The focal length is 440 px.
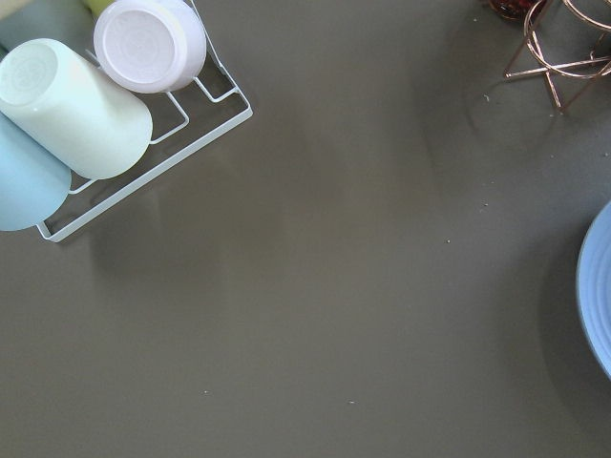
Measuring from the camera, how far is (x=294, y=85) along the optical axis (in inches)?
17.27

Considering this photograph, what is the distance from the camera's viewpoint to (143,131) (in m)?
0.332

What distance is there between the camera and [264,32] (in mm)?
454

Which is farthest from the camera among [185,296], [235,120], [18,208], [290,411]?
[235,120]

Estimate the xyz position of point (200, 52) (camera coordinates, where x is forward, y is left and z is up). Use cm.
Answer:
(33.5, 8.0, 13.5)

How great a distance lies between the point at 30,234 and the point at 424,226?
0.369 meters

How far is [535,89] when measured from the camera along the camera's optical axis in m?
0.422

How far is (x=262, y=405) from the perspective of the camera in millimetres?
373

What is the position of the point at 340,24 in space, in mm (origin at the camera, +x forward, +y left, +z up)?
(451, -35, 211)

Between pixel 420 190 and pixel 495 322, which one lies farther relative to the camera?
pixel 420 190

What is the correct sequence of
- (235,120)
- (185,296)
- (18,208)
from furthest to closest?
(235,120), (185,296), (18,208)

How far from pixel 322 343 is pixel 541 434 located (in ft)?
0.622

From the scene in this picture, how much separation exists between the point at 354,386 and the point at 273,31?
352mm

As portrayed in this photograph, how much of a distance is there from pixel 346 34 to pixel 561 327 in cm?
33.8

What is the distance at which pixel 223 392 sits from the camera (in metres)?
0.378

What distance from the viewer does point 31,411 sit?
384mm

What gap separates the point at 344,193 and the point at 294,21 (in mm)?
191

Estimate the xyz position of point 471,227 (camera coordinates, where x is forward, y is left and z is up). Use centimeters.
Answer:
(39.6, -14.7, 0.4)

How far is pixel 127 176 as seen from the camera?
16.80 inches

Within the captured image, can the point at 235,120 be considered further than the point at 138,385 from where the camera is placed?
Yes

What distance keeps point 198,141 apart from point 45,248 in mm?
175

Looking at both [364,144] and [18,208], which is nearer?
[18,208]

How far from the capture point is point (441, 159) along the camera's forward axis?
412 millimetres
